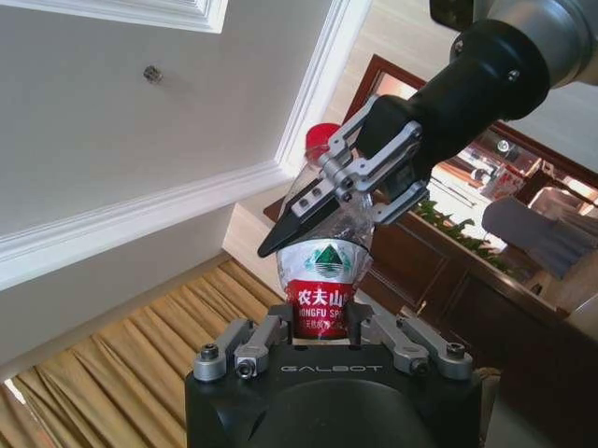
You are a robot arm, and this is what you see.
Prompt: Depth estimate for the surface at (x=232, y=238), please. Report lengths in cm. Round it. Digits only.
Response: 265

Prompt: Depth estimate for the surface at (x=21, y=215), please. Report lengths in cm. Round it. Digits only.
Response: 160

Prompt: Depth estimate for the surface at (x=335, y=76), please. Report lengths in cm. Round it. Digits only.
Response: 265

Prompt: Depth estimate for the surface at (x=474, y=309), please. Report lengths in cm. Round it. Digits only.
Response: 216

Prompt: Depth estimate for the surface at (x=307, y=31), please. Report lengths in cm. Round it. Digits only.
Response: 236

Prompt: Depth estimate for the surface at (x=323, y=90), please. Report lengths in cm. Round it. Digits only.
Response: 272

